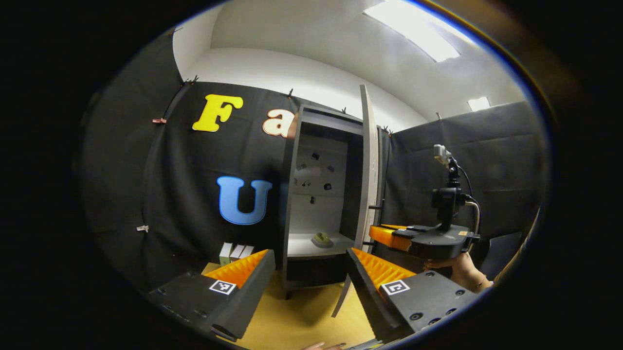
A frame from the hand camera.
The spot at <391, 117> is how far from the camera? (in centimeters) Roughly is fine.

Looking through the camera, the spot at <391, 117> is about 165 cm away.

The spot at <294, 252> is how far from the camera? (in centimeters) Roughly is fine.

Looking through the camera, the spot at <294, 252> is about 52 cm away.

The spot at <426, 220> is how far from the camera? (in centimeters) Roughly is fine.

Looking through the camera, the spot at <426, 220> is about 93 cm away.

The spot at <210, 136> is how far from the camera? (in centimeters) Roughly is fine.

Looking through the camera, the spot at <210, 136> is about 77 cm away.

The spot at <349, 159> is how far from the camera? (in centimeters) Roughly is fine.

Looking through the camera, the spot at <349, 159> is about 91 cm away.

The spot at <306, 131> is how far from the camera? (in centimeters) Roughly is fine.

Looking through the camera, the spot at <306, 131> is about 75 cm away.

